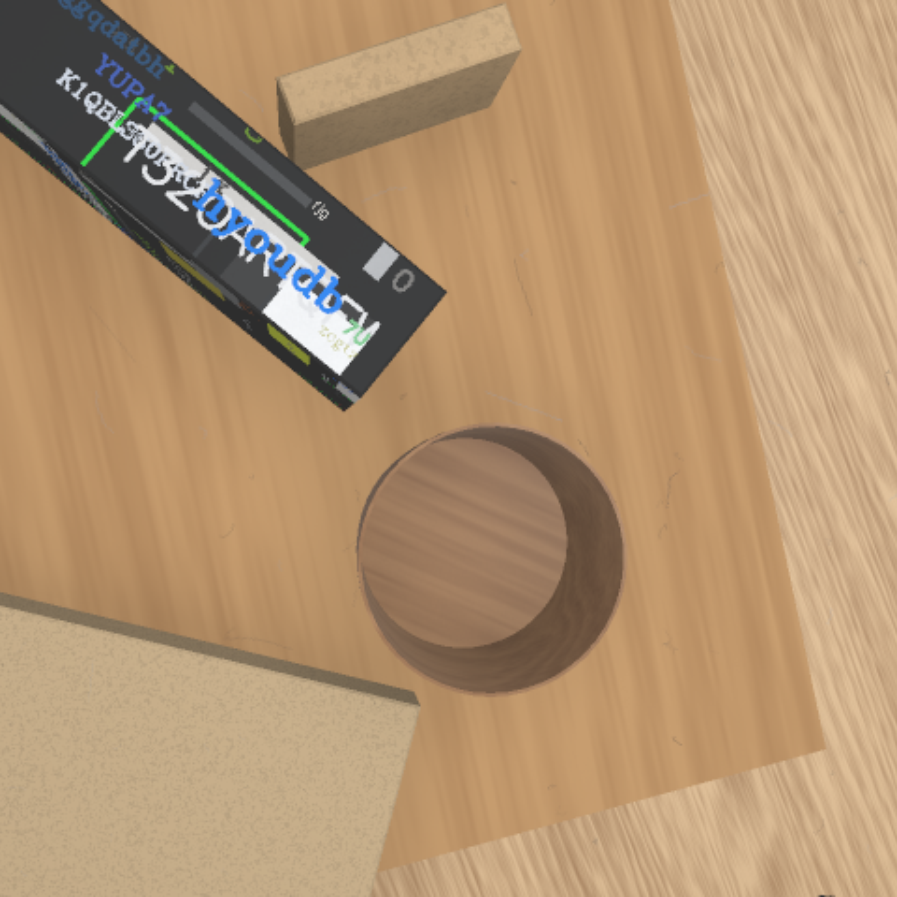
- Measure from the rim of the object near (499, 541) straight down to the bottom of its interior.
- 5 cm
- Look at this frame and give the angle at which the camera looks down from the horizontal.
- 81 deg
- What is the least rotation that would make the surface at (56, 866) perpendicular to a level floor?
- 90 deg
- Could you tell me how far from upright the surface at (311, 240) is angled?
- 90 deg
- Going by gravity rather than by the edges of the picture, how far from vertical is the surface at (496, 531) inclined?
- 90 deg
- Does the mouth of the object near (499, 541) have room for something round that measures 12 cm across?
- no
